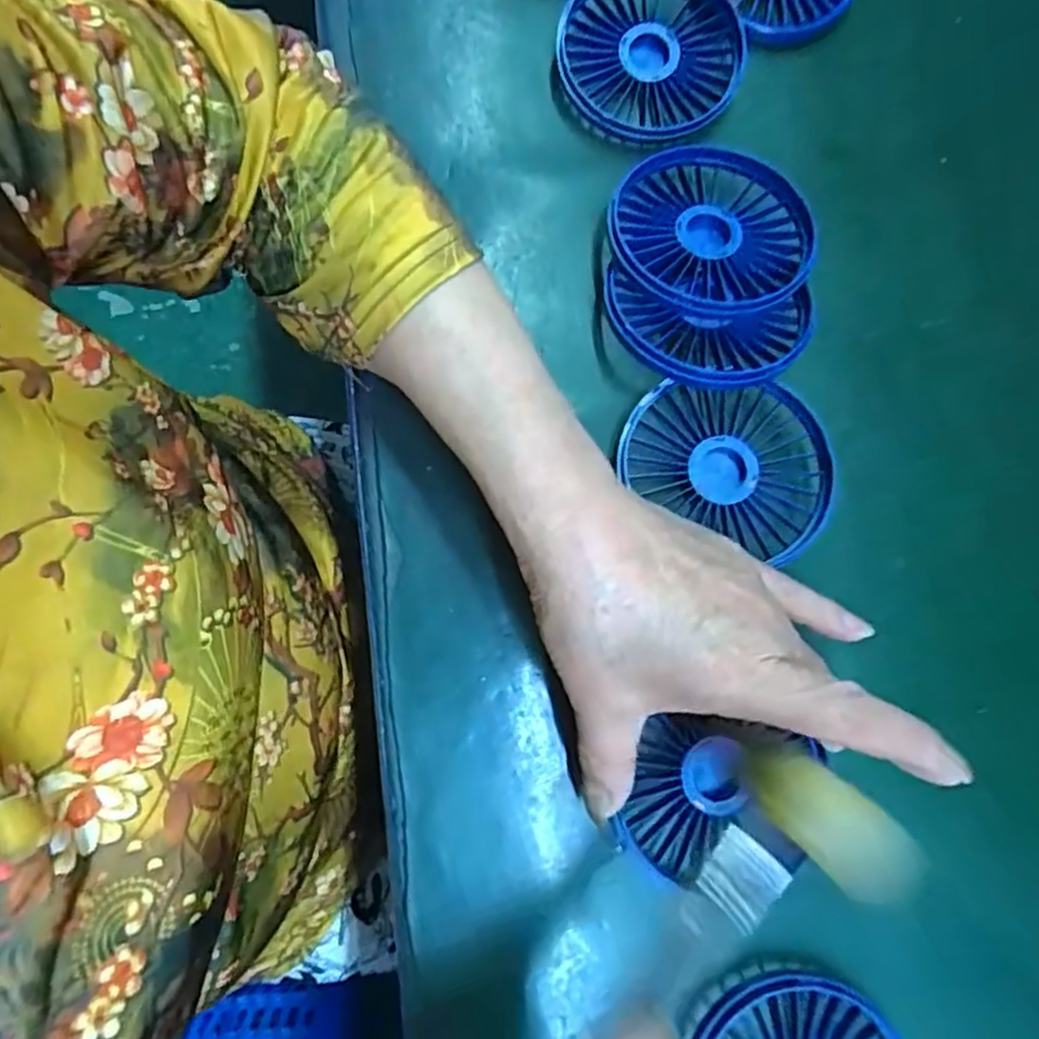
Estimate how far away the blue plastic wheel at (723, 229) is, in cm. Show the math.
Edges: (607, 232), (815, 232)
Physical size ≈ 9.3 cm
Size in the image = 815 − 607 = 208 px
Focal length ≈ 700 px
Distance = focal length × physical size ÷ size in the image = 700 × 9.3 ÷ 208 = 31.3 cm
